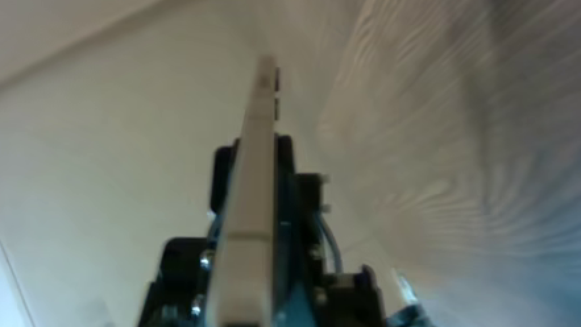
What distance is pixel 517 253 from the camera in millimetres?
326

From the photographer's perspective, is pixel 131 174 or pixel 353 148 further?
pixel 131 174

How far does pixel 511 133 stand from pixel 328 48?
0.823 feet

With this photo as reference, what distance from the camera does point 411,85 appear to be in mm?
341

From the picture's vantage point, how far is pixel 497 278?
1.243 ft

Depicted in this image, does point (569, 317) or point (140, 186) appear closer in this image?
point (569, 317)

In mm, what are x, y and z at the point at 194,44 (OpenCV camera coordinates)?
(-214, -264, 943)

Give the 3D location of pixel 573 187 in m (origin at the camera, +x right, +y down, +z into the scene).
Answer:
(0.151, 0.013, 0.236)

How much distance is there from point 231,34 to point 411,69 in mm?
689

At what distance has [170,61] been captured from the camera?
938 mm

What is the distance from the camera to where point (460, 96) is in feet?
0.95

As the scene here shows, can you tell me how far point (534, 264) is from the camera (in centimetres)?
31.2

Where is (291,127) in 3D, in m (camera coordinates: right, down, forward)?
(0.001, -0.078, 0.931)

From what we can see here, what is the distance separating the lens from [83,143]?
2.987ft

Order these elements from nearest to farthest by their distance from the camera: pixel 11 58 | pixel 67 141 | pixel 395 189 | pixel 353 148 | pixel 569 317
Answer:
pixel 569 317
pixel 395 189
pixel 353 148
pixel 11 58
pixel 67 141

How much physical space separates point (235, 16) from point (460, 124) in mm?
667

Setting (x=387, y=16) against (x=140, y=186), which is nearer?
(x=387, y=16)

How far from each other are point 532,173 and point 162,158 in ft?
2.52

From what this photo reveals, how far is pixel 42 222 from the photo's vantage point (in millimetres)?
885

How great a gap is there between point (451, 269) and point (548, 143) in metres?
0.28

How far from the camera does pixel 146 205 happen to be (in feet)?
2.92

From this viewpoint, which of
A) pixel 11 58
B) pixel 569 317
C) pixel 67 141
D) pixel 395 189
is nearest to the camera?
pixel 569 317

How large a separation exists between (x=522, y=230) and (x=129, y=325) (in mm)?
798
